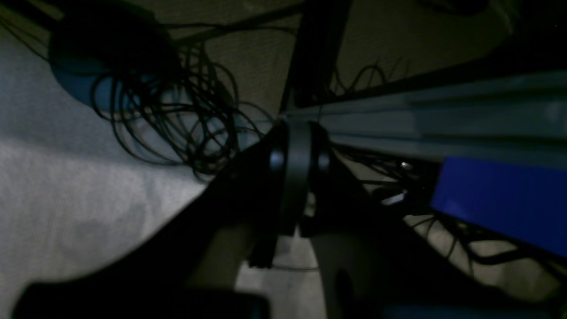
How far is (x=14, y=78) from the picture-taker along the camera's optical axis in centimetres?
62.5

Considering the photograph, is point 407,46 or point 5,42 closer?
point 5,42

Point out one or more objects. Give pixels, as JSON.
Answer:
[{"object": "blue panel", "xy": [515, 204]}]

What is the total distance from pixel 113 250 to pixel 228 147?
1.328ft

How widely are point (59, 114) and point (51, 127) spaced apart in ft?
0.116

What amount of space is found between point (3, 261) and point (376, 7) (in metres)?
1.185

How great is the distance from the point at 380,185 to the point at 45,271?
3.169 feet

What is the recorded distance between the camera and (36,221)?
656 mm

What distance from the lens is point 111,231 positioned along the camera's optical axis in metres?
0.695

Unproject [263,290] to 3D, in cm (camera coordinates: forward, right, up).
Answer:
(81.5, -6.1, -41.2)

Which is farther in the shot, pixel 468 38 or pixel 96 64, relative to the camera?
pixel 468 38

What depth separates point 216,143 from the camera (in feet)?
2.392

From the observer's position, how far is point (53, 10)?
616 mm

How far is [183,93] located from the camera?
2.290 ft

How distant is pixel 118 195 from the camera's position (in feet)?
2.273

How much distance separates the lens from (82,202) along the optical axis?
2.217 feet

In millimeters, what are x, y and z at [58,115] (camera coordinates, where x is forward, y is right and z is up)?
(650, -542, 106)
